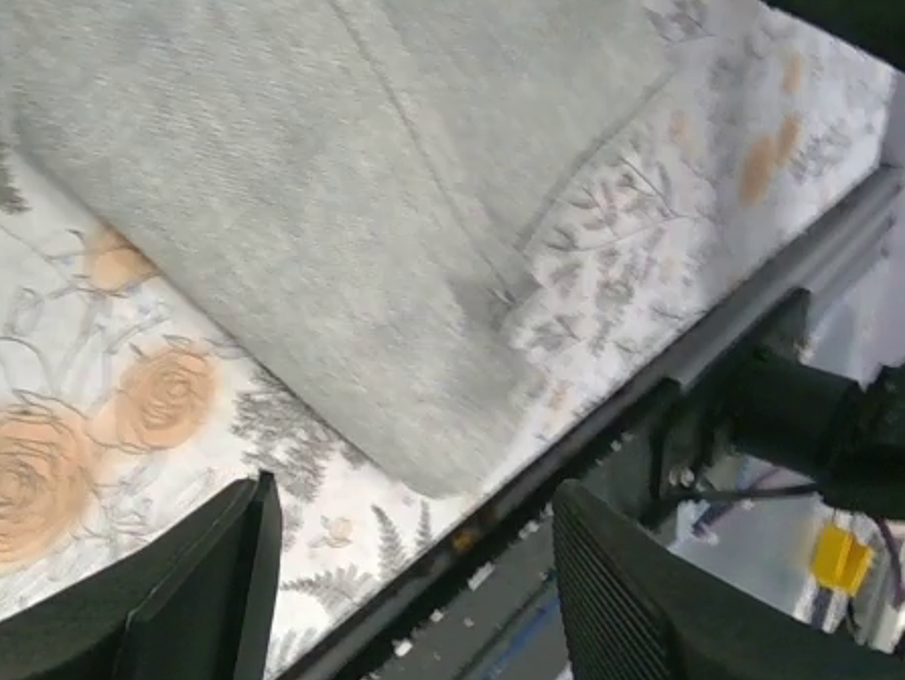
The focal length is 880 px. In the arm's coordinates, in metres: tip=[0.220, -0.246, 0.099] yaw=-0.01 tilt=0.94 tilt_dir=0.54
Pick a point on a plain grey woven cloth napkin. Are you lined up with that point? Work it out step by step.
Plain grey woven cloth napkin: at (313, 70)
Spot straight below the gripper: (117, 349)
Offset right in the image ≈ 0.063 m
Offset up in the image ≈ 0.058 m
Image right, in the arm's axes = (cos(yaw), sin(yaw)) = (cos(-0.01), sin(-0.01)) = (1.000, -0.010)
Image up, in the arm's axes = (-sin(yaw), cos(yaw)) = (0.010, 1.000)
Move = offset right × image right + offset up × image up = 0.063 × (1.000, -0.010) + 0.058 × (0.010, 1.000) = (0.064, 0.057) m
Target = tip + move = (0.220, -0.246) + (0.064, 0.057) = (0.284, -0.189) m
Distance to move = √(0.064² + 0.057²) = 0.086 m
Lined up (within 0.02 m)? 0.086 ≥ 0.02, so no
